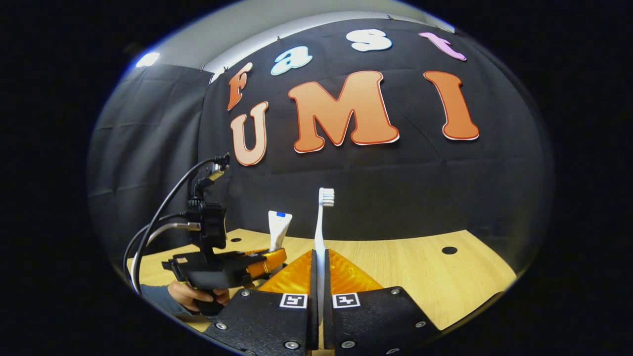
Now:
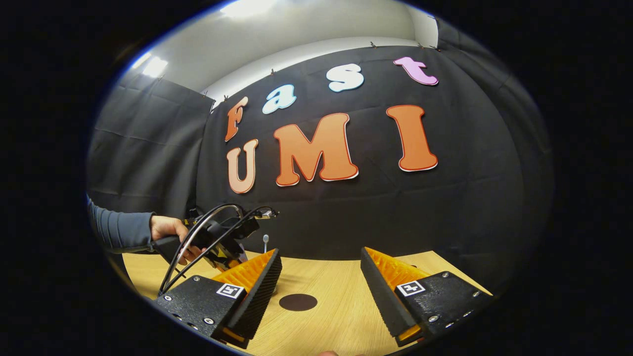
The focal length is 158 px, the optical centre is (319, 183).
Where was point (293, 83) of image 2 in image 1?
[306, 44]
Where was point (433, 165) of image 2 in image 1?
[475, 136]
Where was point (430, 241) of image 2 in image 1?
[466, 218]
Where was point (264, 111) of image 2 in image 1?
[273, 72]
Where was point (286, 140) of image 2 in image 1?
[305, 99]
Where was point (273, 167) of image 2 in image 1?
[289, 131]
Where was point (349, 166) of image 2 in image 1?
[388, 128]
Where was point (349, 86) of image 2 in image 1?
[376, 47]
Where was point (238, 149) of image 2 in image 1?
[244, 116]
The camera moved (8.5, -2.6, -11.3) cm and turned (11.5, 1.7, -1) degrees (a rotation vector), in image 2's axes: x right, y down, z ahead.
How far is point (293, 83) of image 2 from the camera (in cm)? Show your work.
In image 1: (306, 44)
Lens distortion: too large to triangulate
Depth ~ 72.8 cm
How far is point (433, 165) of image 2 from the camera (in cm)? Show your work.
In image 1: (475, 136)
Lens distortion: too large to triangulate
Depth ~ 43.9 cm
